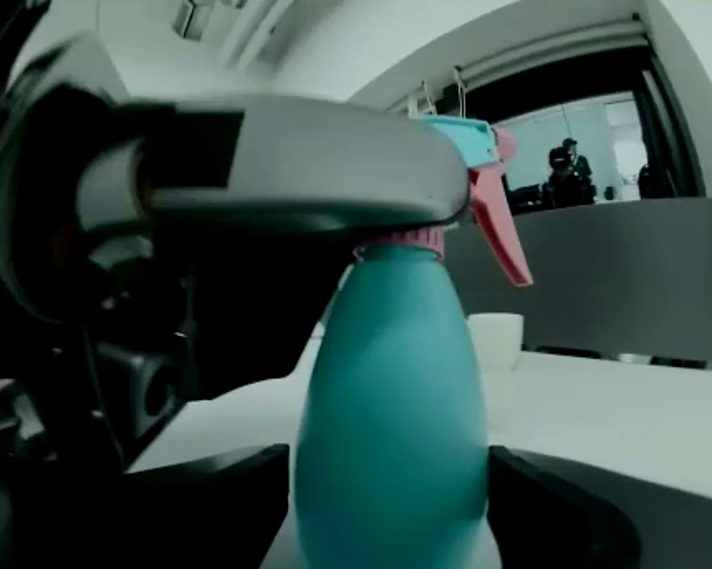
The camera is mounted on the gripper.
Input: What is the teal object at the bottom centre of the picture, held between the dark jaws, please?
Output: Bottle
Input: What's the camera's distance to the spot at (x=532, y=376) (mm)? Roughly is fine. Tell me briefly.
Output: About 272mm from the camera.
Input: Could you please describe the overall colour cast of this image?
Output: The image has a slightly greenish, muted colour cast.
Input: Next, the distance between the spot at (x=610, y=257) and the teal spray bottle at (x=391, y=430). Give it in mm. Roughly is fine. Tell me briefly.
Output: Best guess: 434mm.
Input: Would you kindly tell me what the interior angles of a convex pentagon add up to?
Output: The interior angles of a convex pentagon add up to 540 degrees.
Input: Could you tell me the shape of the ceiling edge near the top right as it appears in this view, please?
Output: Curved, like an arc
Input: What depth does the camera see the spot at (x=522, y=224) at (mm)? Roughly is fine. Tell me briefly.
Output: Around 386mm.
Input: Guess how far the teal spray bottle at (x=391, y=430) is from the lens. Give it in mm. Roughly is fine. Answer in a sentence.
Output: It's roughly 59mm from the lens.
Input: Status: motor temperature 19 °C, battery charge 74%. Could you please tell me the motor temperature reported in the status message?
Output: 19 °C
